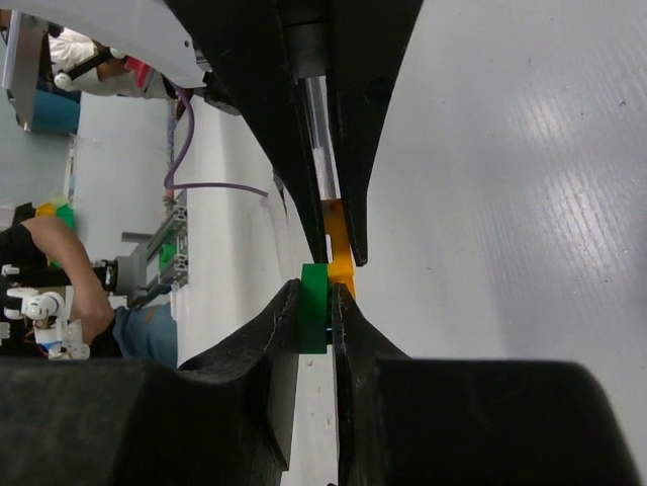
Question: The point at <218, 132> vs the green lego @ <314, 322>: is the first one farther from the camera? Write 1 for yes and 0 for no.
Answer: 1

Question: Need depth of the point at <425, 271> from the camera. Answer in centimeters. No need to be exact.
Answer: About 35 cm

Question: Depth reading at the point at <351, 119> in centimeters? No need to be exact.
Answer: About 11 cm

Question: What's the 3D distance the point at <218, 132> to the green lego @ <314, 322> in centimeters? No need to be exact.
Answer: About 76 cm

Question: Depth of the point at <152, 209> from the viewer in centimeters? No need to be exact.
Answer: About 219 cm

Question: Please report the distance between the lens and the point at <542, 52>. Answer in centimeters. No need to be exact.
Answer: About 28 cm

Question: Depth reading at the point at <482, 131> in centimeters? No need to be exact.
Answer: About 32 cm

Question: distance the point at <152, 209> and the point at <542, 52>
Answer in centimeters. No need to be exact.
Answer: About 223 cm

